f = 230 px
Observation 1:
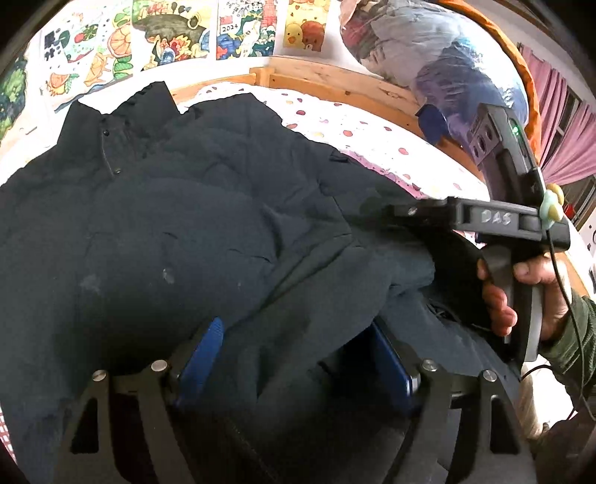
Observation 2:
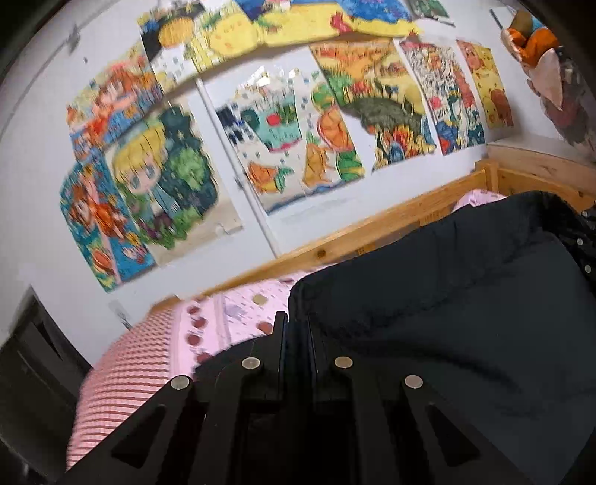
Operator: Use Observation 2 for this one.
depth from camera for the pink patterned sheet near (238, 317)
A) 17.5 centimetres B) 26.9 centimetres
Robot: B
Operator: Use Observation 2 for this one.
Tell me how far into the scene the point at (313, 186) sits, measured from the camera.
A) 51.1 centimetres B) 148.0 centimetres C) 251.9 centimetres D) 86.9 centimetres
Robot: A
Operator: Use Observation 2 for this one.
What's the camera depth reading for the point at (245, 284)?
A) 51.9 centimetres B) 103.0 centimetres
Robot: A
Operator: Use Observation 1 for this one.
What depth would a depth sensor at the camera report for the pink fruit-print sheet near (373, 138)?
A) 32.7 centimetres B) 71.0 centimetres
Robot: A
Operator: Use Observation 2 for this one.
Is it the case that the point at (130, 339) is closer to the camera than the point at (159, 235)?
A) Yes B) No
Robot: A
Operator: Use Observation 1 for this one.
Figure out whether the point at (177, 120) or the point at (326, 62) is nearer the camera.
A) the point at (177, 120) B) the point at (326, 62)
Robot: A
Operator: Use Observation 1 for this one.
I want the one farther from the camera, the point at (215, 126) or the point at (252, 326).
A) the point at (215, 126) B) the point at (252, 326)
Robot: A
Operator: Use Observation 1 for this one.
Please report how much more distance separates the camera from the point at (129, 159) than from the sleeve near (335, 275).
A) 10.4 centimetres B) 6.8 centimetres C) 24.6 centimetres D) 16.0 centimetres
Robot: A
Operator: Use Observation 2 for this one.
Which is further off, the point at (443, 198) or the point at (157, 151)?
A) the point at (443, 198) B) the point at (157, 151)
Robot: A
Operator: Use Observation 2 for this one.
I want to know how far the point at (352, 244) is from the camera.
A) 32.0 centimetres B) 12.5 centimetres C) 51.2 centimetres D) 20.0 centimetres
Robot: C
